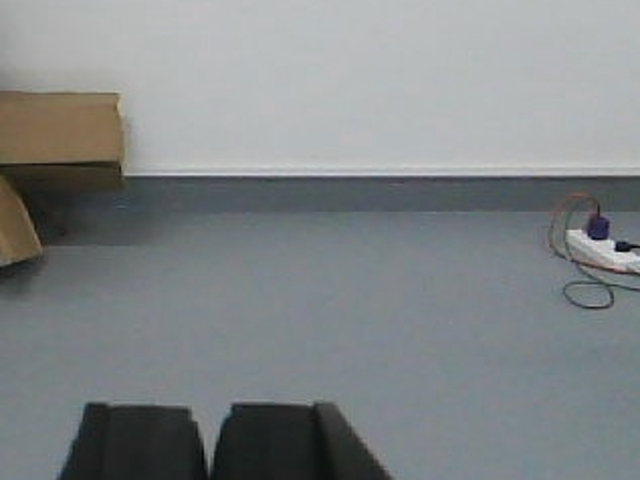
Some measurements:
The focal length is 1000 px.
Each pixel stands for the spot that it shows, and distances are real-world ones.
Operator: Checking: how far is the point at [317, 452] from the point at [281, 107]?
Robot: Somewhere around 2.54 m.
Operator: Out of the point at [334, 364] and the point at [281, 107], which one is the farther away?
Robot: The point at [281, 107], I'd say.
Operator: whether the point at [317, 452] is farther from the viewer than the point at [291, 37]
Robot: No
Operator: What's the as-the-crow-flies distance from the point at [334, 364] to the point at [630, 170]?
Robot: Looks like 1.21 m.
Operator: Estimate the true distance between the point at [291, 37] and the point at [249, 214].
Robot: About 0.49 m.
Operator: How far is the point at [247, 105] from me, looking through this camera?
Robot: The point at [247, 105] sits about 2.62 m away.
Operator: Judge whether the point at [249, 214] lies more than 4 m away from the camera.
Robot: No
